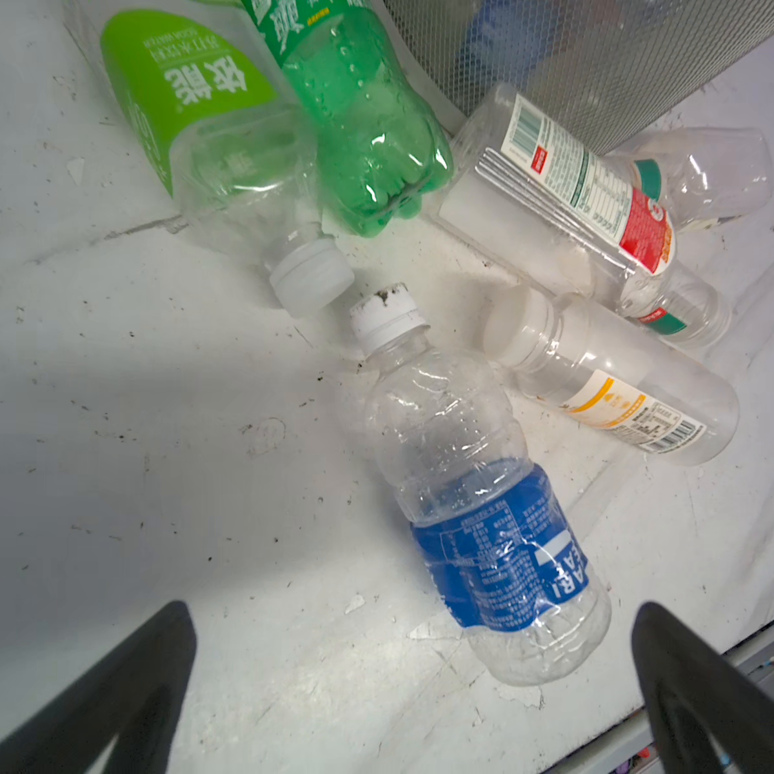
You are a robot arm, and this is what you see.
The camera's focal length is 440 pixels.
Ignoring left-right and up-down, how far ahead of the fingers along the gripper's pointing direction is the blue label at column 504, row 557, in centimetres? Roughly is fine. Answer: 6 cm.
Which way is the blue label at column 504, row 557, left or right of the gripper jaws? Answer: Right.
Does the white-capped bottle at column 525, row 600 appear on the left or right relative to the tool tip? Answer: Right.
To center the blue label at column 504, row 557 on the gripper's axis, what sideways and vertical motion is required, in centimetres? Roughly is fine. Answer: 3 cm to the right, then 4 cm down.
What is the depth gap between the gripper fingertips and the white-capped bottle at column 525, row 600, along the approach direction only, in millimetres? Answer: 52 mm.
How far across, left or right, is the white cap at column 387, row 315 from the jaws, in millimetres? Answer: 10 mm to the left.
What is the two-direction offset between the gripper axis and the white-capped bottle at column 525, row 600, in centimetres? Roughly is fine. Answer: 4 cm to the right, then 6 cm down.
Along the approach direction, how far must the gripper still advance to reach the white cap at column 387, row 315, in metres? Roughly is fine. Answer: 0.12 m.
